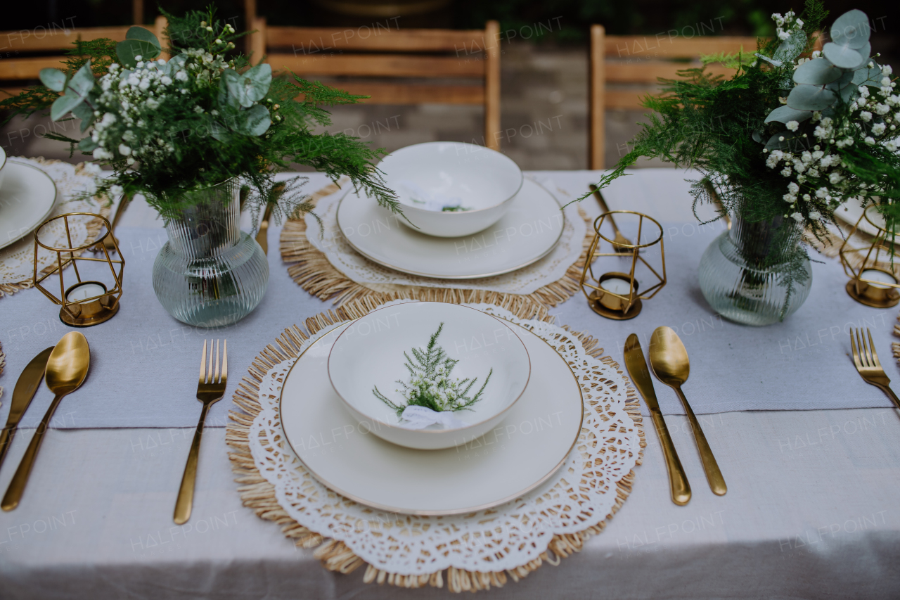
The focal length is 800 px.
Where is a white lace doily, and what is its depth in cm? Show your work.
Pixel: (481, 528)
Endpoints: (283, 506), (637, 458)
Apparent size = √((637 - 283)² + (506 - 458)²) = 357 px
Real size ≈ 30.4 cm
Distance from the camera = focal length · real size / apparent size = 800 · 30.4 / 357 = 68.1 cm
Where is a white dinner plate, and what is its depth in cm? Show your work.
Pixel: (432, 469)
Endpoints: (289, 442), (575, 439)
Apparent size = √((575 - 289)² + (442 - 439)²) = 286 px
Real size ≈ 25.5 cm
Distance from the camera = focal length · real size / apparent size = 800 · 25.5 / 286 = 71.3 cm
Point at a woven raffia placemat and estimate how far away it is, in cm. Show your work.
Pixel: (334, 547)
Endpoints: (226, 432), (611, 514)
Apparent size = √((611 - 226)² + (514 - 432)²) = 394 px
Real size ≈ 34.1 cm
Distance from the camera = focal length · real size / apparent size = 800 · 34.1 / 394 = 69.2 cm
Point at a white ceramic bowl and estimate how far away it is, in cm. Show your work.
Pixel: (388, 359)
Endpoints: (328, 368), (530, 368)
Apparent size = 530 - 328 = 202 px
Real size ≈ 19.4 cm
Distance from the camera = focal length · real size / apparent size = 800 · 19.4 / 202 = 76.8 cm
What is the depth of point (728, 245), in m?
0.90
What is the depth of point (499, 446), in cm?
72.5
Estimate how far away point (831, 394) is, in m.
0.82
